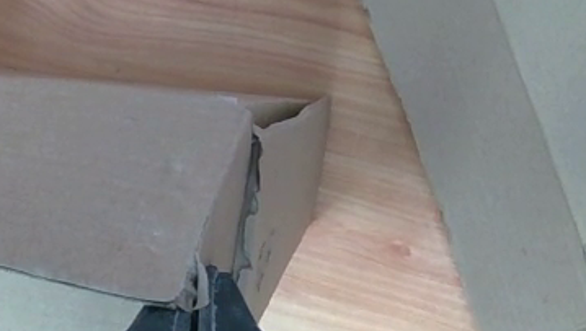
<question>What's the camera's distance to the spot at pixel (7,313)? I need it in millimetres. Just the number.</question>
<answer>156</answer>
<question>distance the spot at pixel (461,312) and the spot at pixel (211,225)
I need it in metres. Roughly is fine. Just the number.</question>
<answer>0.23</answer>
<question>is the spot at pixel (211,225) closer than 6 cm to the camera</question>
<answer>no</answer>
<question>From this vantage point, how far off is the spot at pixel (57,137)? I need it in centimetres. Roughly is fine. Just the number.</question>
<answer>16</answer>
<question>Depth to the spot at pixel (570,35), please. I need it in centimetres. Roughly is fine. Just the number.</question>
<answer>32</answer>
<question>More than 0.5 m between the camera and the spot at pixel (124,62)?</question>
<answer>no</answer>
